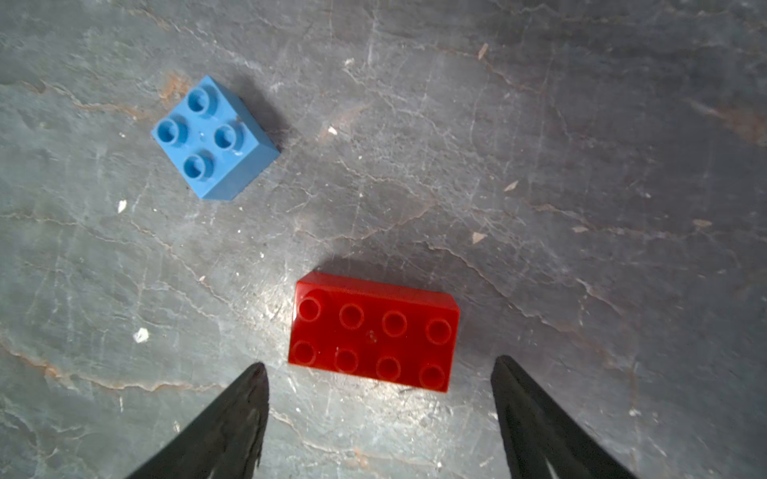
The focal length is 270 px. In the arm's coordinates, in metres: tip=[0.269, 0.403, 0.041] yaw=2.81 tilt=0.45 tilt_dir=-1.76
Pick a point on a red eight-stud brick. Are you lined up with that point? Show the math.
Red eight-stud brick: at (374, 331)
Going straight down, the gripper lands at: (380, 375)
Gap right in the picture ~ -0.003 m
Gap up in the picture ~ 0.015 m
Picture right, in the arm's axes = (cos(yaw), sin(yaw)) = (cos(2.81), sin(2.81)) = (-0.946, 0.326)
Picture up, in the arm's axes = (-sin(yaw), cos(yaw)) = (-0.326, -0.946)
Move = gap right * picture right + gap up * picture up = -0.003 * (-0.946, 0.326) + 0.015 * (-0.326, -0.946) = (-0.002, -0.015) m
New position = tip + move = (0.269, 0.403) + (-0.002, -0.015) = (0.267, 0.388) m
Length of the move = sqrt((-0.002)**2 + (-0.015)**2) = 0.015 m
Lined up (within 0.02 m)? 0.015 < 0.02, so yes
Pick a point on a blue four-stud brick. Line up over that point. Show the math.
Blue four-stud brick: at (212, 139)
Going straight down, the gripper lands at: (380, 375)
Gap right in the picture ~ -0.063 m
Gap up in the picture ~ 0.083 m
Picture right, in the arm's axes = (cos(yaw), sin(yaw)) = (cos(2.81), sin(2.81)) = (-0.946, 0.326)
Picture up, in the arm's axes = (-sin(yaw), cos(yaw)) = (-0.326, -0.946)
Move = gap right * picture right + gap up * picture up = -0.063 * (-0.946, 0.326) + 0.083 * (-0.326, -0.946) = (0.033, -0.099) m
New position = tip + move = (0.269, 0.403) + (0.033, -0.099) = (0.302, 0.304) m
Length of the move = sqrt(0.033**2 + (-0.099)**2) = 0.104 m
Already lined up (within 0.02 m)? 0.104 >= 0.02, so no
